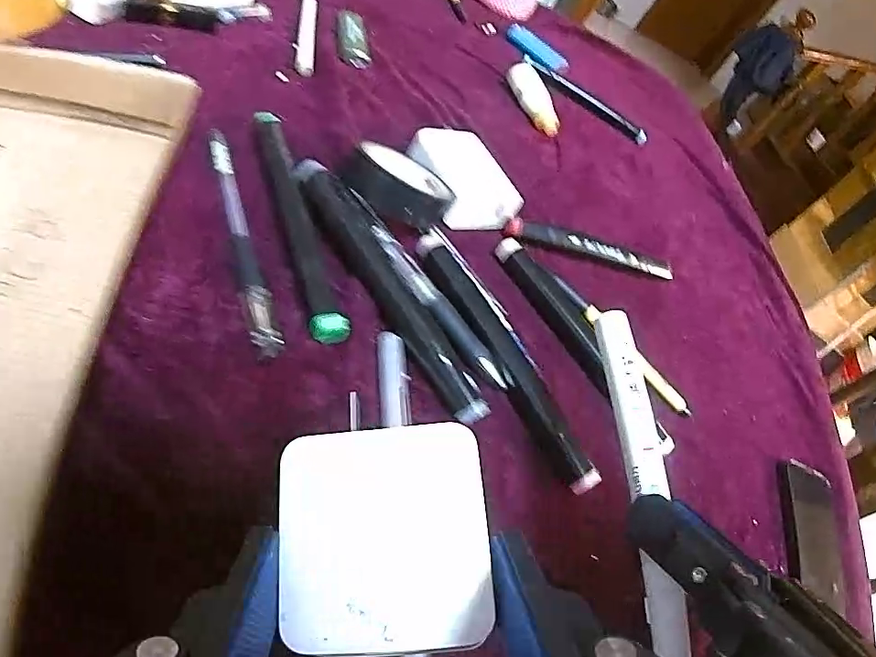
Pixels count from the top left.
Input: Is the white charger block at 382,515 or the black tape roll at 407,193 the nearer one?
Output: The white charger block.
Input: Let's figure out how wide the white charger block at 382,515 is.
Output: 4 centimetres.
